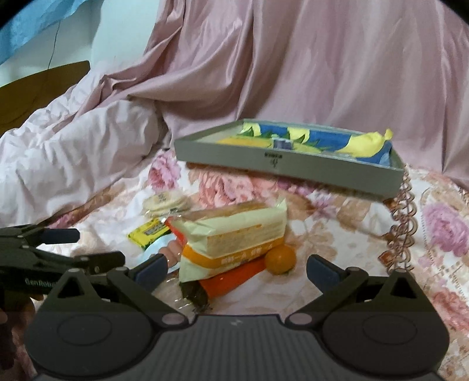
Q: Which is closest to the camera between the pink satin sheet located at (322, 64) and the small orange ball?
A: The small orange ball.
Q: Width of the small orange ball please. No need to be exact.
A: 4 centimetres.
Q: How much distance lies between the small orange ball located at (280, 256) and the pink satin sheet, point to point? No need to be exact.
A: 50 centimetres.
